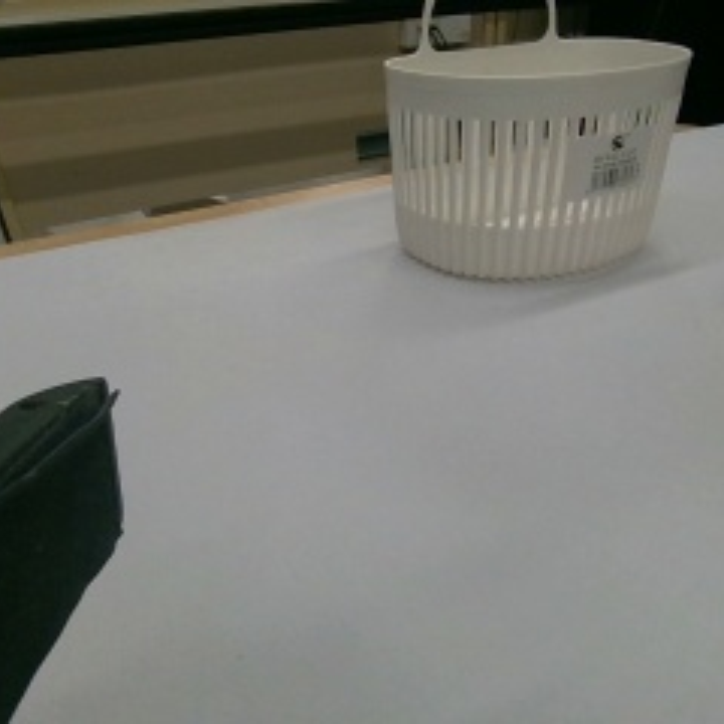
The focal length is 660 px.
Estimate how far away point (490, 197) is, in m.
0.316
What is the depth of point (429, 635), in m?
0.165
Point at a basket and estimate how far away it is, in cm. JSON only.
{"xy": [532, 125], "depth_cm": 29.2}
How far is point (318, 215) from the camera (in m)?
0.447
